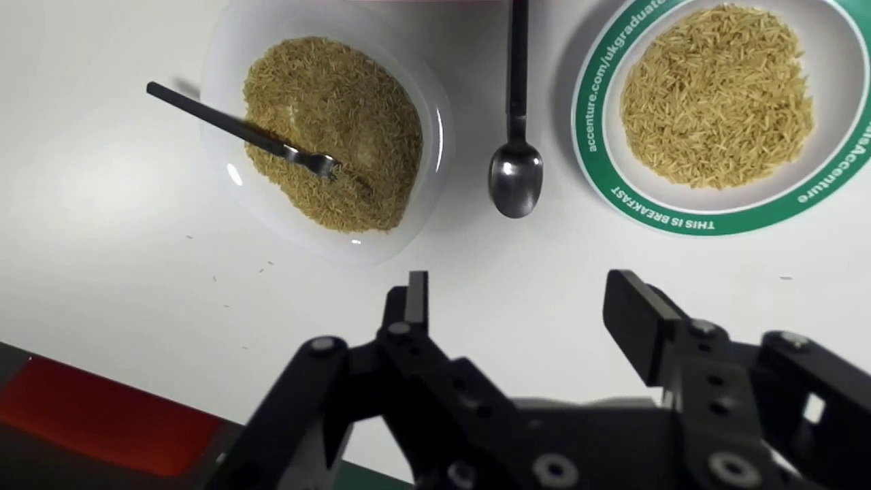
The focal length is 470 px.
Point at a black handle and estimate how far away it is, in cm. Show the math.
Position in the image: (198, 109)
Opposite edges: (148, 85), (285, 150)
Size in the image = sqrt((285 - 148)**2 + (150 - 85)**2) = 152 px
Physical size ~ 11.9 cm
Distance from the camera = focal length * physical size / size in the image = 470 * 11.9 / 152 = 36.8 cm
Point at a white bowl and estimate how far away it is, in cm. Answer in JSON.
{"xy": [258, 22], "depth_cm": 35.2}
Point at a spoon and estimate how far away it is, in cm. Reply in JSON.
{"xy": [318, 162], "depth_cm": 40.6}
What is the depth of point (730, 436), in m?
0.076
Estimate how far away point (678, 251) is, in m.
0.368
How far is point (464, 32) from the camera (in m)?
0.337
